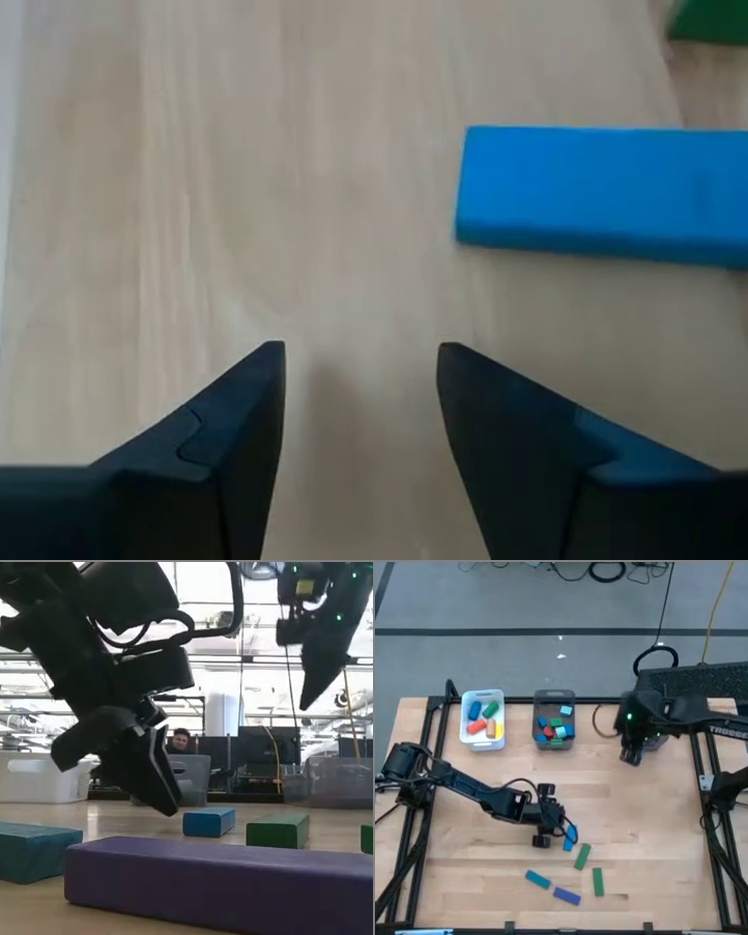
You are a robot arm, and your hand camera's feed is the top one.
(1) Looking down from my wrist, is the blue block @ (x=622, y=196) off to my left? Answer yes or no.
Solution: No
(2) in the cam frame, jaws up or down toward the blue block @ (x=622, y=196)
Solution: Up
